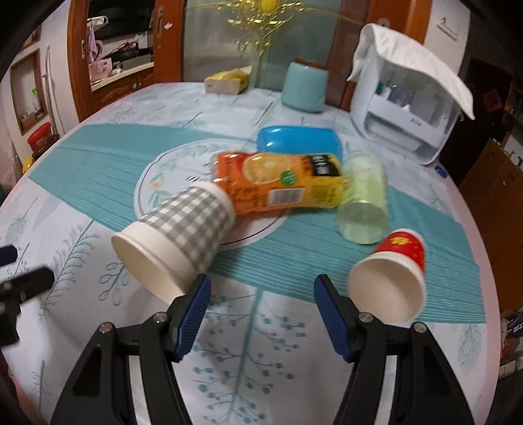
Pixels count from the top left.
On a mirror-reversed display of this view, which side of the red paper cup at (385, 285) would the orange juice bottle at (262, 180) show up on, left or right?
right

After applying np.flipud to the image, which would appear lower, the orange juice bottle at (262, 180) or the red paper cup at (385, 285)?
the orange juice bottle

Should a rope on the red paper cup at (385, 285) be pulled rightwards to centre it in the frame?
no

